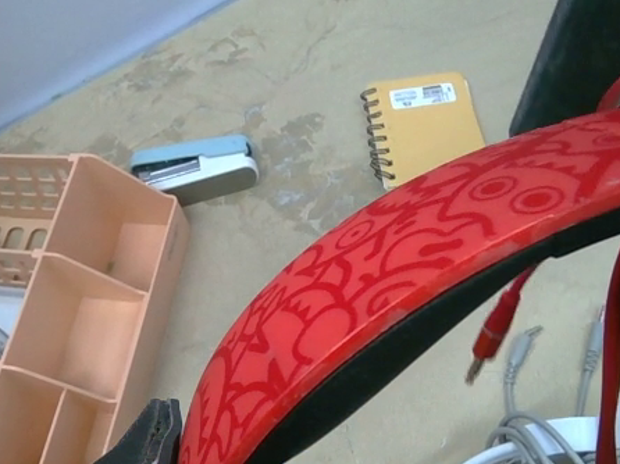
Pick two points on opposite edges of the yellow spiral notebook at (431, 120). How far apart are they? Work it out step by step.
Physical size ≈ 8.6 cm
Opposite edges: (369, 139), (473, 109)
Size in the image = √((473 − 369)² + (139 − 109)²) = 108 px
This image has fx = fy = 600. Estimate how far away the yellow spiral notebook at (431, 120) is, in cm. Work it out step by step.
Distance = focal length × physical size / size in the image = 600 × 8.6 / 108 = 47.8 cm
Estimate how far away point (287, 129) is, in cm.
51.4
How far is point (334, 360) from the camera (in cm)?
7.3
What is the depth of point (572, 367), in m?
0.381
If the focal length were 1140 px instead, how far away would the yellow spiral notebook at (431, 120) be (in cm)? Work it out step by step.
Distance = focal length × physical size / size in the image = 1140 × 8.6 / 108 = 90.8 cm
